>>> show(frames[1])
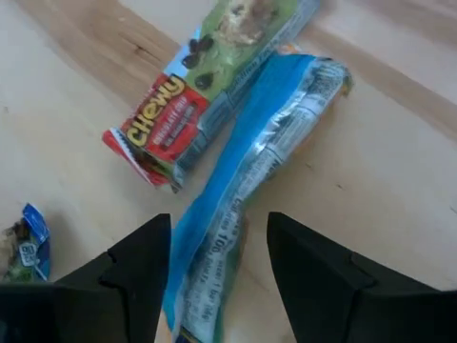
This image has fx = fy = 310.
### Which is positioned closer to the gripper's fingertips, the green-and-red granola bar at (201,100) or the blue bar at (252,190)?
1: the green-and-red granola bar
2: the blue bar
2

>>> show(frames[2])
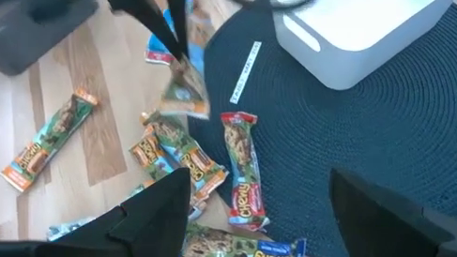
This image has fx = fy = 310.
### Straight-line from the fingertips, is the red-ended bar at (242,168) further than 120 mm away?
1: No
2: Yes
2

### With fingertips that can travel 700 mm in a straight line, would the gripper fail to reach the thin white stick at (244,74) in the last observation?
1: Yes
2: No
2

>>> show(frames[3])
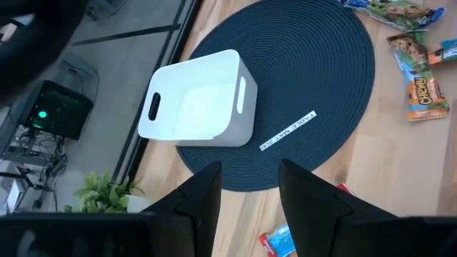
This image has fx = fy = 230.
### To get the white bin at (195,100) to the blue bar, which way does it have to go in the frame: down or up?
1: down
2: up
1

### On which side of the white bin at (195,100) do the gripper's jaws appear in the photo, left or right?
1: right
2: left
1

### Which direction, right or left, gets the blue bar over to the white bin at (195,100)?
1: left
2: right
1

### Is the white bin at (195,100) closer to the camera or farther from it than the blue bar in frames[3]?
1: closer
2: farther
2

